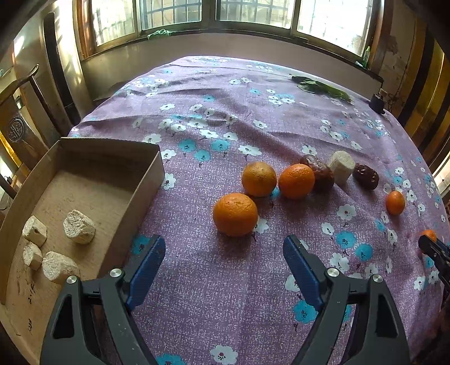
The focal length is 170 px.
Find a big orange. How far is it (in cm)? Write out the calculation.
Pixel: (235, 214)
Edges: (212, 214), (258, 214)
Apparent span = 258 - 212 = 46 px
True span: about 3.5 cm
Distance = focal length * true span / apparent span = 170 * 3.5 / 46 = 12.9 cm
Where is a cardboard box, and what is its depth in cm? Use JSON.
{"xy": [93, 180], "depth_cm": 16.4}
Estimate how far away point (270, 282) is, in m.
0.12
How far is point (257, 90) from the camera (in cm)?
31.5
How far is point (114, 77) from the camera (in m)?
1.14
